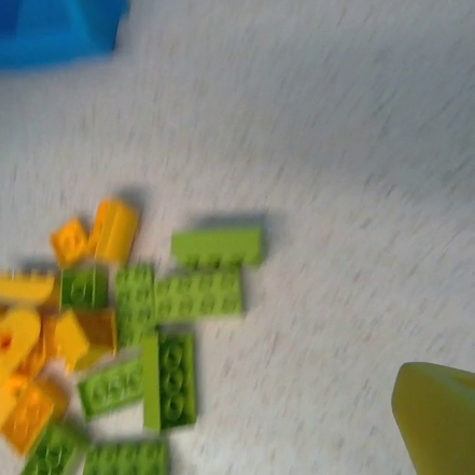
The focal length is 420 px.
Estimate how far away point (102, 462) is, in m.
0.30
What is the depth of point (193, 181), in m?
0.34
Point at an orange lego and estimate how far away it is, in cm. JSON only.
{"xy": [69, 241], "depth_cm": 36.2}
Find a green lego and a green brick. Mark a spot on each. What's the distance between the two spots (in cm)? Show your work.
Green lego: pixel (128, 460), depth ≈ 29.7 cm
Green brick: pixel (112, 389), depth ≈ 31.8 cm
Difference across the image ≈ 4.5 cm
Depth difference = 31.8 - 29.7 = 2.1 cm
Total distance = √(difference across the image² + depth difference²) = √(4.5² + 2.1²) = 5.0 cm
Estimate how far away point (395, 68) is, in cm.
30.7
